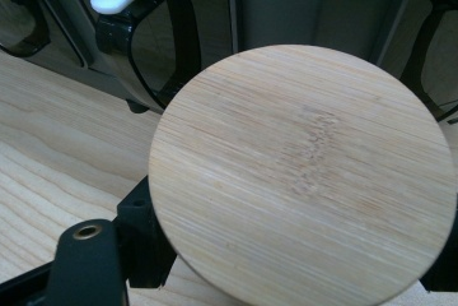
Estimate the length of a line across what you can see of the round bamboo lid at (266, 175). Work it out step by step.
Physical size ≈ 7.4 cm
Opposite edges: (149, 175), (454, 175)
Size in the image = 454 − 149 = 305 px
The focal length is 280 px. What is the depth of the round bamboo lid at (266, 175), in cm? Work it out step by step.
Distance from the camera = focal length × physical size / size in the image = 280 × 7.4 / 305 = 6.8 cm
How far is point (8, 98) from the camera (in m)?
0.211
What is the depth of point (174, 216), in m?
0.064
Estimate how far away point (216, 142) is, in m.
0.071
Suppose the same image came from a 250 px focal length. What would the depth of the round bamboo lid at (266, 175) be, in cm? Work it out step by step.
Distance from the camera = focal length × physical size / size in the image = 250 × 7.4 / 305 = 6.1 cm
